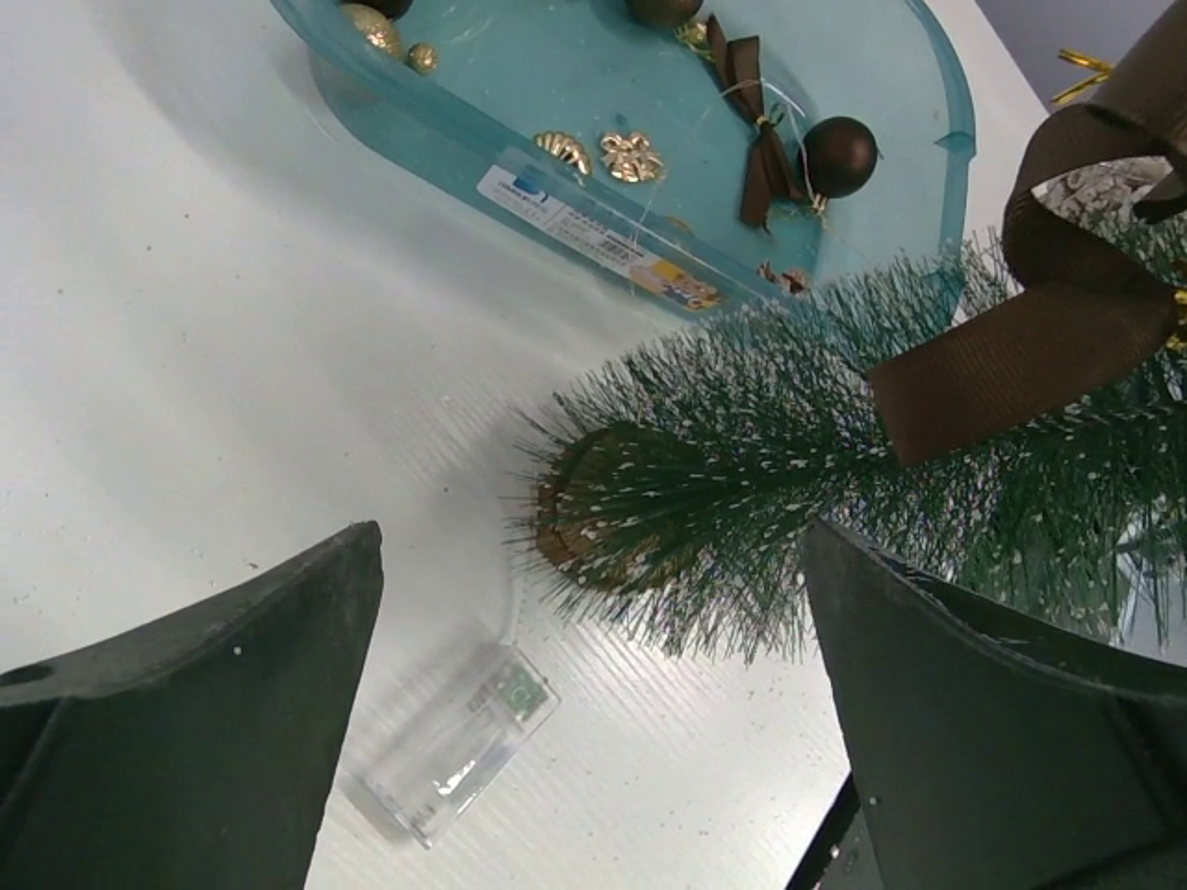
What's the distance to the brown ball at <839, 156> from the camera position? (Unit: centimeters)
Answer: Looks like 43.1 cm.
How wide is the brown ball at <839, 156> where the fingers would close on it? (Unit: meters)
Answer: Approximately 0.045 m.
